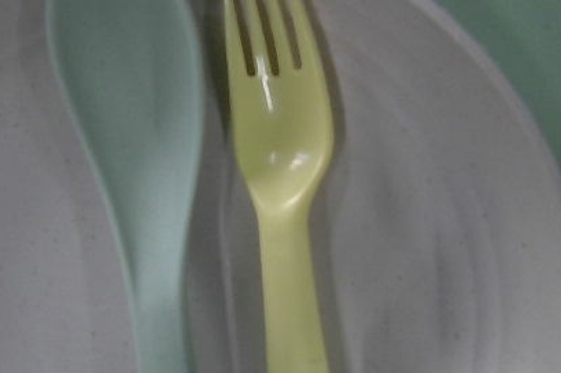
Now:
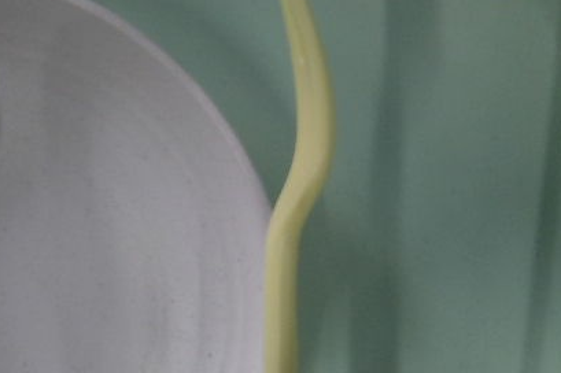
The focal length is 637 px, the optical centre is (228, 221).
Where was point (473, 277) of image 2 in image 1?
out of view
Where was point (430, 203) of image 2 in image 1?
out of view
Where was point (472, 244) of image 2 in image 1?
out of view
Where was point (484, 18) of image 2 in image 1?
out of view
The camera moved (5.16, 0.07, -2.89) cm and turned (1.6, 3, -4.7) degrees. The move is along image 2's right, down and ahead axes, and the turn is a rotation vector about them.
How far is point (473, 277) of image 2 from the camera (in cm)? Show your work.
In image 1: out of view, so can't triangulate
Depth by eye ~ 19.2 cm
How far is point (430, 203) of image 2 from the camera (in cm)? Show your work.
In image 1: out of view, so can't triangulate
Depth by eye ~ 19.1 cm
